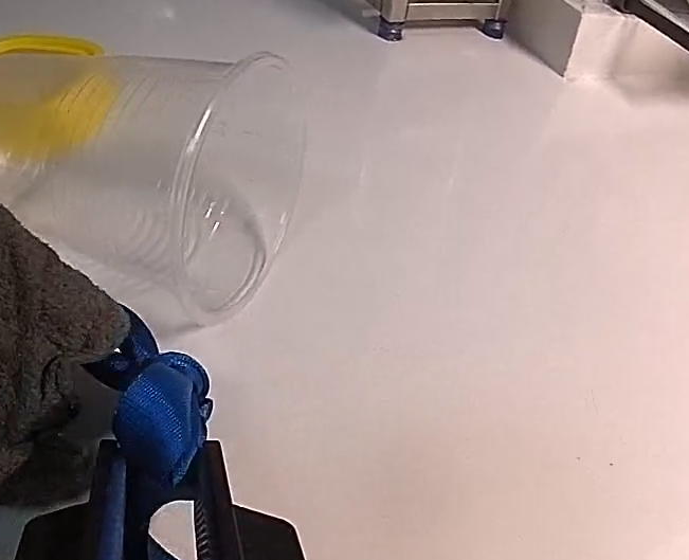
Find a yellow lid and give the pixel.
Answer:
(48, 46)

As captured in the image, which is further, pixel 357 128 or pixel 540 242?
pixel 357 128

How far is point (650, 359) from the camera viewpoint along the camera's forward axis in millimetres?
198

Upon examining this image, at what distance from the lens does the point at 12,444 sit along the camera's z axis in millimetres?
116

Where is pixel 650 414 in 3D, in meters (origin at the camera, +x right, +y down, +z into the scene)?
(0.097, 0.038, 0.182)

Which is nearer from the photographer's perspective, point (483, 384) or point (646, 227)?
point (483, 384)

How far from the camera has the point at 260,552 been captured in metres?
0.087

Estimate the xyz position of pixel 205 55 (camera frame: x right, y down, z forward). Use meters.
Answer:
(-0.059, -0.103, 0.280)

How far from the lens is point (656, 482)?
0.543 ft

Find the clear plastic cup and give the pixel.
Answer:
(153, 187)

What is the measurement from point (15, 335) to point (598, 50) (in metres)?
0.322

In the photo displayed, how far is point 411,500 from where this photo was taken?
0.490 feet

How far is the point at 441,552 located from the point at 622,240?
0.490 feet

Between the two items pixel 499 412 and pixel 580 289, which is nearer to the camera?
pixel 499 412

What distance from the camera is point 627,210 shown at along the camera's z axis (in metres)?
0.252

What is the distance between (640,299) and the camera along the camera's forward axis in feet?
0.710

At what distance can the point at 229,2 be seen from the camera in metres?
0.327

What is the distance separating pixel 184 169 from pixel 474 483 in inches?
3.99

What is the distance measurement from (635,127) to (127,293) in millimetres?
266
